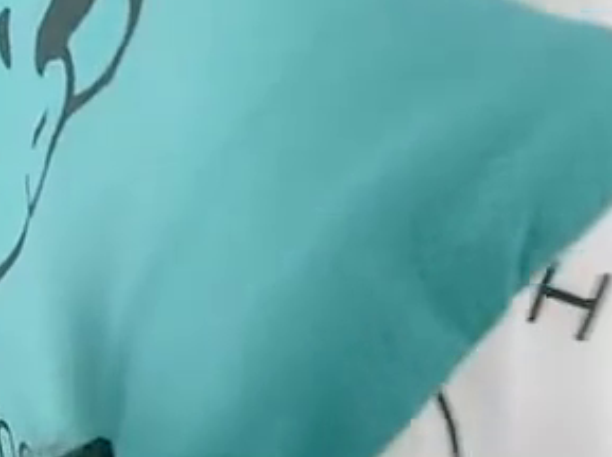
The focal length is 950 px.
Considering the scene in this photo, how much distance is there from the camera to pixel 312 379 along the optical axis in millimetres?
116

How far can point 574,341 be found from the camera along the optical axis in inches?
9.28

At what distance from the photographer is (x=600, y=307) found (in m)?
0.236

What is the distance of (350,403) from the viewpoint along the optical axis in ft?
0.382

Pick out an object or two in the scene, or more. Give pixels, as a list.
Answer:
- teal shirt [272,189]

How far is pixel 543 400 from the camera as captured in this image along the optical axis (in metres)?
0.236

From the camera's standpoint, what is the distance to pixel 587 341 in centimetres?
23.6
